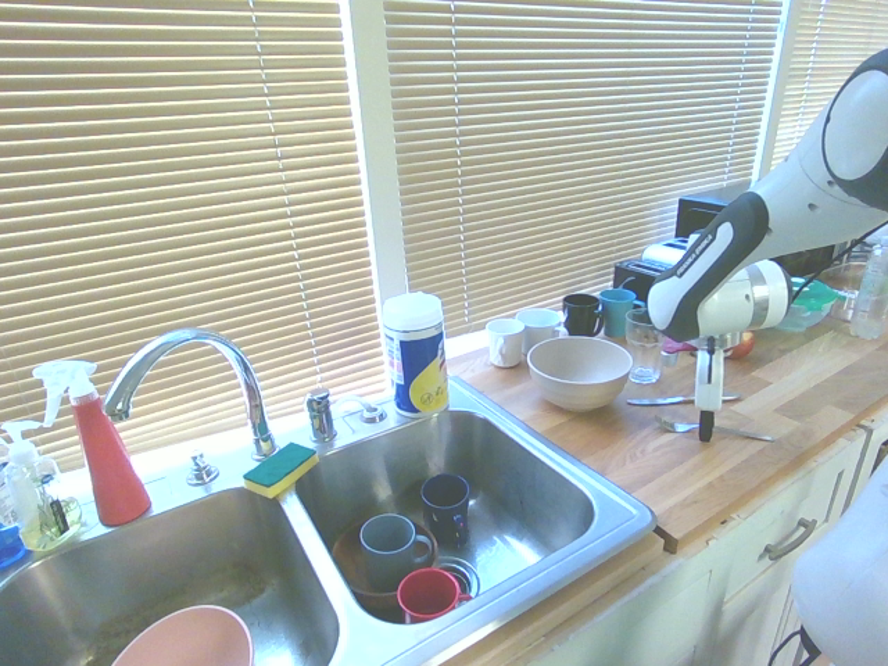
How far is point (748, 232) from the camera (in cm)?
56.3
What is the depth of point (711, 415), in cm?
86.6
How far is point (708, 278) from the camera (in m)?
0.631
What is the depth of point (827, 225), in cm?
52.1
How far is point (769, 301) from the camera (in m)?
0.697
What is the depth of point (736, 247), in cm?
58.1
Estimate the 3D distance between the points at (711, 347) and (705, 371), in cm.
3.7
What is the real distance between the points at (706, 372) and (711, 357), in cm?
2.2
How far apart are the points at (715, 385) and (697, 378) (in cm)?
2.5
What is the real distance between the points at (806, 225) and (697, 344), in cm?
32.9
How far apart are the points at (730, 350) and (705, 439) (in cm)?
15.7
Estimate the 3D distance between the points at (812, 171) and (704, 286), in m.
0.173
